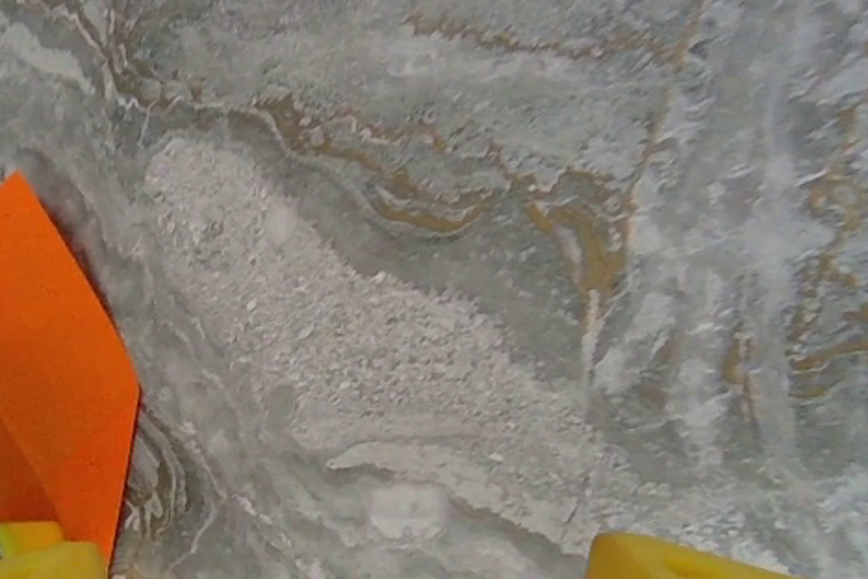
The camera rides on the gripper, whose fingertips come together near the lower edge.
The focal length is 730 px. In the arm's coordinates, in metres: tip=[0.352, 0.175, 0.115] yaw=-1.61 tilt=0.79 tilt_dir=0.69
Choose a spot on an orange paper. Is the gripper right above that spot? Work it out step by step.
Orange paper: pixel (17, 344)
Going straight down, the gripper lands at: (573, 481)
Offset right in the image ≈ -0.209 m
Offset up in the image ≈ 0.043 m
Image right, in the arm's axes = (cos(yaw), sin(yaw)) = (cos(-1.61), sin(-1.61)) = (-0.039, -0.999)
Image up, in the arm's axes = (-sin(yaw), cos(yaw)) = (0.999, -0.039)
Move = offset right × image right + offset up × image up = -0.209 × (-0.039, -0.999) + 0.043 × (0.999, -0.039) = (0.051, 0.207) m
Goal = tip + move = (0.352, 0.175) + (0.051, 0.207) = (0.403, 0.382) m
Distance to move = √(0.051² + 0.207²) = 0.213 m
Lined up (within 0.02 m)? 0.213 ≥ 0.02, so no
